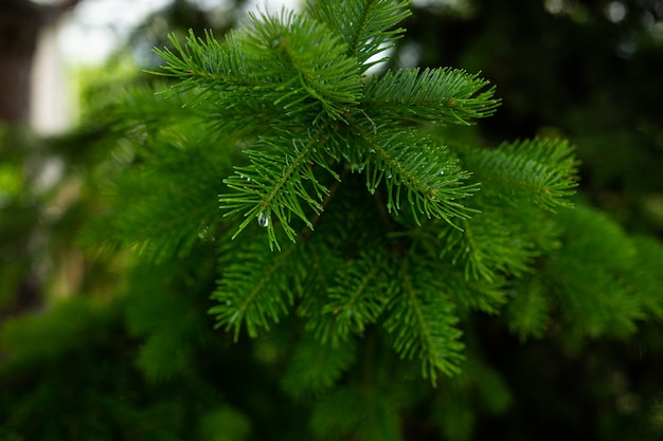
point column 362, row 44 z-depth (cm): 47.0
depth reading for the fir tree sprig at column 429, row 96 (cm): 46.4
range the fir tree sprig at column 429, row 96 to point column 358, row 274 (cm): 15.1
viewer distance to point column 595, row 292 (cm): 62.5
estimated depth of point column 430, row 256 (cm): 56.6
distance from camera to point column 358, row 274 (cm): 53.8
